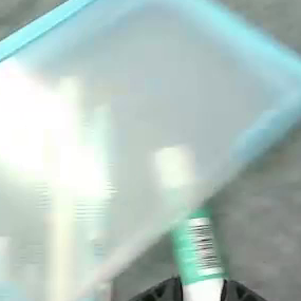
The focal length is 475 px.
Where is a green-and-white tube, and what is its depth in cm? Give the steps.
Position in the image: (194, 250)
Edges: (178, 264), (219, 255)
Span in pixels = sqrt((219 - 178)^2 + (264 - 255)^2) = 42 px
Real span ≈ 2.2 cm
Depth = focal length * real span / span in pixels = 475 * 2.2 / 42 = 24.9 cm
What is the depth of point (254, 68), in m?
0.29
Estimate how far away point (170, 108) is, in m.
0.27
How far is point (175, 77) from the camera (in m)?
0.28
